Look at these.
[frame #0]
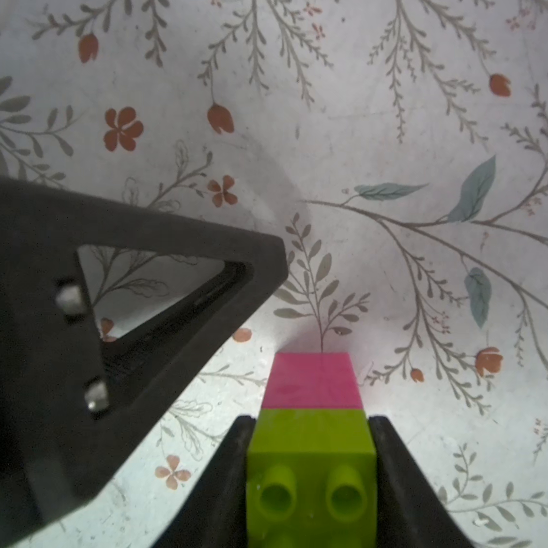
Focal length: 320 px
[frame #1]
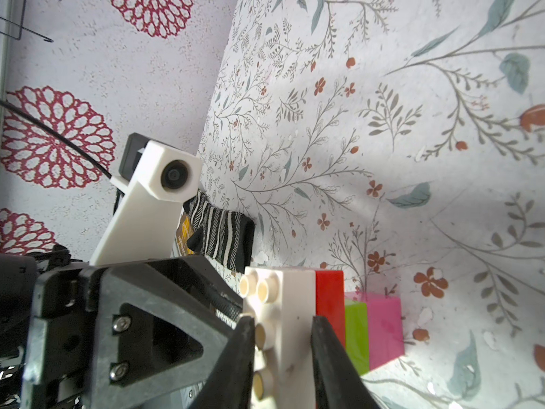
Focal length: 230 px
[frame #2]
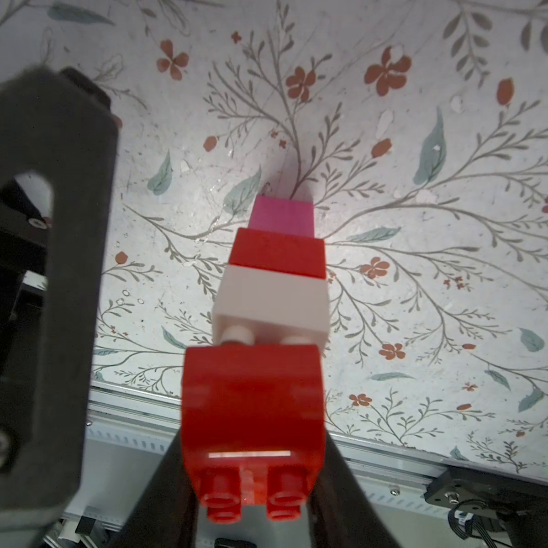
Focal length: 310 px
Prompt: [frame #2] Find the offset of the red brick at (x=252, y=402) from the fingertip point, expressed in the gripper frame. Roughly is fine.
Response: 0 millimetres left, then 31 millimetres up, then 13 millimetres back

